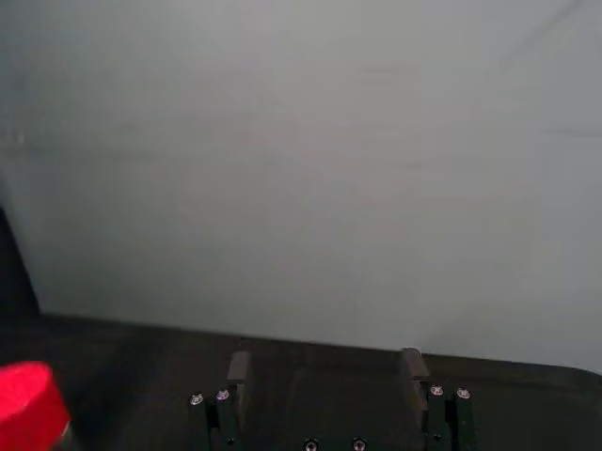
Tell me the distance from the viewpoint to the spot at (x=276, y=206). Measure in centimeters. The spot at (x=276, y=206) is at a depth of 67.9 centimeters.
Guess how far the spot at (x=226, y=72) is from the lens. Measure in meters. Relative to the camera, the spot at (x=226, y=72) sits at a depth of 0.605 meters.
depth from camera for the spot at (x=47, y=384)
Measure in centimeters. The camera sees the spot at (x=47, y=384) at a depth of 13.5 centimeters.
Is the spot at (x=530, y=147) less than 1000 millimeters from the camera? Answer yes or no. yes
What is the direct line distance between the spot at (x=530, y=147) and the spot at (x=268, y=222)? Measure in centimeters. The segment joining the spot at (x=530, y=147) and the spot at (x=268, y=222) has a length of 44.5 centimeters.
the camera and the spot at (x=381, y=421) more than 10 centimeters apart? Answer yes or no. yes
